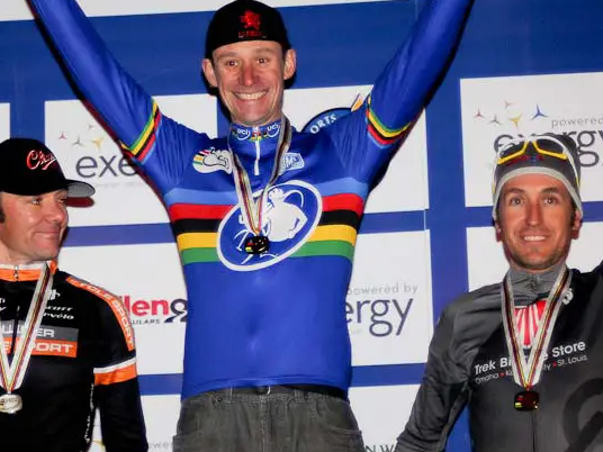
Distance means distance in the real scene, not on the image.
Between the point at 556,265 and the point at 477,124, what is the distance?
911 millimetres

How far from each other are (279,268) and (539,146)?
2.60ft

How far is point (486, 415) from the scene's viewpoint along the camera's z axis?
3.04 meters

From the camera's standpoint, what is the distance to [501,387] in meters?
3.03

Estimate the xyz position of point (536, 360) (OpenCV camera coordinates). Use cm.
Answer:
(59, 34, 302)

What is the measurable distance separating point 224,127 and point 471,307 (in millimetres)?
1152

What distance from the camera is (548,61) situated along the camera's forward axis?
13.1 feet

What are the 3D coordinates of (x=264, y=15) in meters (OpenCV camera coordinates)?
(-0.10, -0.58, 3.23)

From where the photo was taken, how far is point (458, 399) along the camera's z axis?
3.21 m

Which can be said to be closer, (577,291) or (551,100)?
(577,291)

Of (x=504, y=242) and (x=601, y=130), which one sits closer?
(x=504, y=242)

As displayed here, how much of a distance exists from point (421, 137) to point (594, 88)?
60 cm

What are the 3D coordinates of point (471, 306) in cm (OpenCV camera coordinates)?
(46, 22, 325)

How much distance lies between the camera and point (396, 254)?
12.8 feet

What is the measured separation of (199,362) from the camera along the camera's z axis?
9.73 ft

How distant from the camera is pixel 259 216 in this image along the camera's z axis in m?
3.07

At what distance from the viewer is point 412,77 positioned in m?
3.09

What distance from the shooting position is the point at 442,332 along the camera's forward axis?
3254 mm

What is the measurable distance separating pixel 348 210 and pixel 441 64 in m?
0.45

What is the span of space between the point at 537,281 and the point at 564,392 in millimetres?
321

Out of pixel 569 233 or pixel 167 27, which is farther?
pixel 167 27
